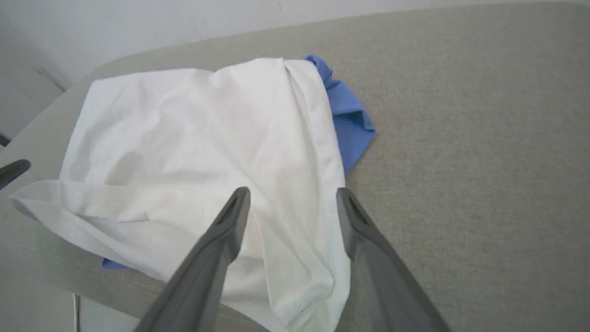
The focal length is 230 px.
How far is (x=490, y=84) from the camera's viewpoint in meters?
0.22

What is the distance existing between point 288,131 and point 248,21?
0.58 m

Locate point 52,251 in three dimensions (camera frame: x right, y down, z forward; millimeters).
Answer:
(-262, 94, 234)

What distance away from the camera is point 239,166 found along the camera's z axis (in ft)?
0.62

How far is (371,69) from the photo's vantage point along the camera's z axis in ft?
0.86

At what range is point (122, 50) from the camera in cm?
78.0

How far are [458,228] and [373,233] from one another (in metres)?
0.12

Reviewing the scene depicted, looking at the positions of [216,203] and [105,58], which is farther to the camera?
[105,58]

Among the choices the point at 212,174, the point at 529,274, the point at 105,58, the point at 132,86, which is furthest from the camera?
the point at 105,58

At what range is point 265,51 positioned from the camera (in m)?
0.35

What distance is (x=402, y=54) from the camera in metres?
0.27

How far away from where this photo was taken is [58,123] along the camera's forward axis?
1.263 feet

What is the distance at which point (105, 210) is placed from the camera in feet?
0.67

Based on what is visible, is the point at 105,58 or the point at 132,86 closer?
the point at 132,86

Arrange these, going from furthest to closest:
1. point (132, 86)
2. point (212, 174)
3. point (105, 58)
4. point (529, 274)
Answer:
1. point (105, 58)
2. point (132, 86)
3. point (212, 174)
4. point (529, 274)

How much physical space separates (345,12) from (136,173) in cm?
57.0

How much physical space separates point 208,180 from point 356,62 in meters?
0.22

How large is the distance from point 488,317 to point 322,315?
9.9 cm

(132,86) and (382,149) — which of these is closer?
(382,149)

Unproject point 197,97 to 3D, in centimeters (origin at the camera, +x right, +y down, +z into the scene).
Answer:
(-9.2, -6.5, 21.6)

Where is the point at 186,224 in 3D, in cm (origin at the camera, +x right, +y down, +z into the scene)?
(-8.7, 4.9, 18.4)

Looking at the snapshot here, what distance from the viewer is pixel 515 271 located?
0.13 m

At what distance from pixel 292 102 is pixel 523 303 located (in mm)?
204
